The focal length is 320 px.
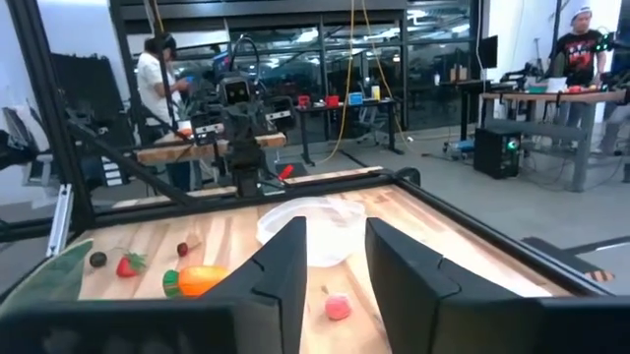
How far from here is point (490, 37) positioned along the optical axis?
364.9cm

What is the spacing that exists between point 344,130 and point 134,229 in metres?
4.338

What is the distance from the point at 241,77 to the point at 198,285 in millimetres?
366

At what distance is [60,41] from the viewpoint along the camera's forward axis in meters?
3.169

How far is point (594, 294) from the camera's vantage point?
1.198 ft

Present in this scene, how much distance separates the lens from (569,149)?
303.9cm

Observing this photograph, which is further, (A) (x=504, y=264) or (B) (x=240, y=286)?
(A) (x=504, y=264)

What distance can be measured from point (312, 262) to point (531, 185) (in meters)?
3.203

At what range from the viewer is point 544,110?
327.4 cm

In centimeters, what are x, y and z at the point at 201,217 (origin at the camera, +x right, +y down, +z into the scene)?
(-25.0, 9.2, 70.6)

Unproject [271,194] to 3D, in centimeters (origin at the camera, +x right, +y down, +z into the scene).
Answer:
(-10.3, 4.3, 76.2)

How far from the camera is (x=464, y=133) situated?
4594mm

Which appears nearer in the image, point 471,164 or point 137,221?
point 137,221

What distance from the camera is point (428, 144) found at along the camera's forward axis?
4.939 m

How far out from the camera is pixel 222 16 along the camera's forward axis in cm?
429.5

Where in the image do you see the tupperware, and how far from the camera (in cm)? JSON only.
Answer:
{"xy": [314, 225], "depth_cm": 60.5}

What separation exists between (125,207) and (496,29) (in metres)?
4.655

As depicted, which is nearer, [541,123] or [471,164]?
[541,123]
